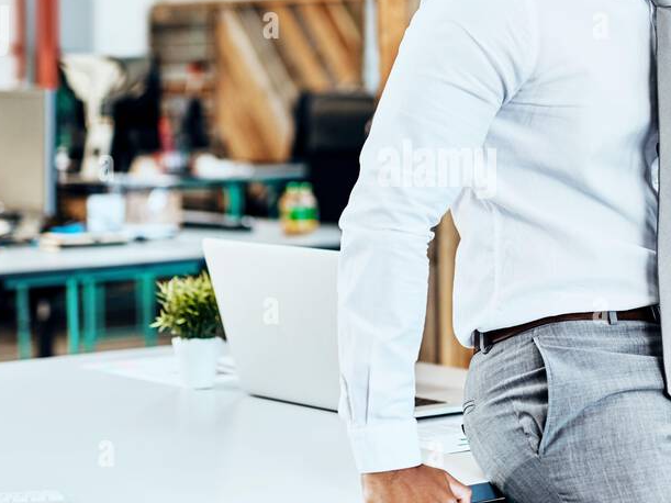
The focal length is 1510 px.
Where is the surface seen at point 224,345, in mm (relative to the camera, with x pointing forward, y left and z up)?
(2701, 195, -166)

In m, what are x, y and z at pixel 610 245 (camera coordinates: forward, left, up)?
(1.96, -0.36, 0.01)

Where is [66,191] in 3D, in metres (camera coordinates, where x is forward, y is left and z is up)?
(7.88, 1.38, 0.31)

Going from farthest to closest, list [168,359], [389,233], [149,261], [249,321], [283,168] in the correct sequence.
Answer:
[283,168] → [149,261] → [168,359] → [249,321] → [389,233]

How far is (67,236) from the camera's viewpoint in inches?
199

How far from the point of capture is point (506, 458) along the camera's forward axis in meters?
1.91

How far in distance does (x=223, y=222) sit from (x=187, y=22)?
663 centimetres

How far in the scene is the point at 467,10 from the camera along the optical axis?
1.90 m

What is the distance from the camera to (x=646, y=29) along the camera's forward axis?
1.99 meters

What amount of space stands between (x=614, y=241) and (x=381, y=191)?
13.4 inches

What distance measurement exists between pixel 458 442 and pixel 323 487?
0.31 m

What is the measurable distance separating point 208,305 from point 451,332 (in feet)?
6.23

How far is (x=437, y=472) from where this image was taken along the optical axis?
187 cm

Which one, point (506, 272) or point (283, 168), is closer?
point (506, 272)

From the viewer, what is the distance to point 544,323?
6.46ft

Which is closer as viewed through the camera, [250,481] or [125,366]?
[250,481]

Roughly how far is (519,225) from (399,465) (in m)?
0.36

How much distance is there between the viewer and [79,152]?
29.0ft

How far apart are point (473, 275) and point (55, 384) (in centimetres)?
91

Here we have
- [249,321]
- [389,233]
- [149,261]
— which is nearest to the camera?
[389,233]

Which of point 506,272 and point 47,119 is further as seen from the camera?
point 47,119

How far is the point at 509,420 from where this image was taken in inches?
75.7

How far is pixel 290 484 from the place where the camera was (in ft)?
6.33
